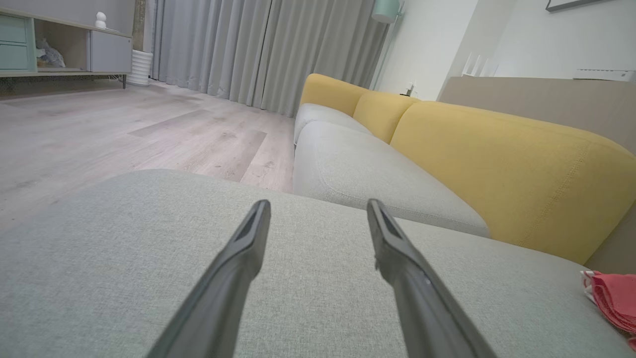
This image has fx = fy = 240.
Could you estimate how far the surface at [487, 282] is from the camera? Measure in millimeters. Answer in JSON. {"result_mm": 326}
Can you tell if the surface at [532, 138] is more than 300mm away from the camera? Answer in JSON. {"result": true}
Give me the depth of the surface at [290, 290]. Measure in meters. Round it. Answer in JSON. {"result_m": 0.23}
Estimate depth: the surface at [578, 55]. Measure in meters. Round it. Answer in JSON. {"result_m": 1.11}
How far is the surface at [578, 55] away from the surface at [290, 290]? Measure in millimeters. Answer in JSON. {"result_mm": 1752}
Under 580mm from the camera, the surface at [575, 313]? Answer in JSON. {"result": true}
